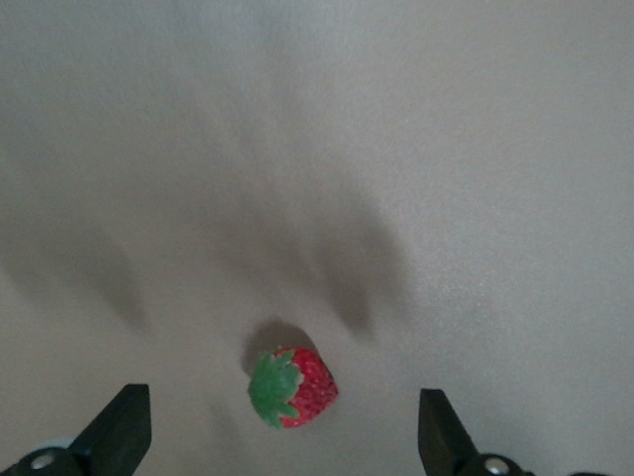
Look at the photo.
1. How far off is pixel (475, 271) from whoever took this picture?
a: 27.3 cm
b: 40.1 cm
c: 59.1 cm
d: 18.5 cm
d
2. i need the depth for pixel (197, 416)
a: 42.9 cm
b: 19.8 cm
b
3. What's the spatial distance between pixel (63, 282) and pixel (475, 271)?
a: 72.4 cm
b: 16.9 cm
c: 35.0 cm
b
4. What distance separates pixel (594, 176) from the camera?
a: 8.7 cm
b: 17.8 cm
c: 4.2 cm
b
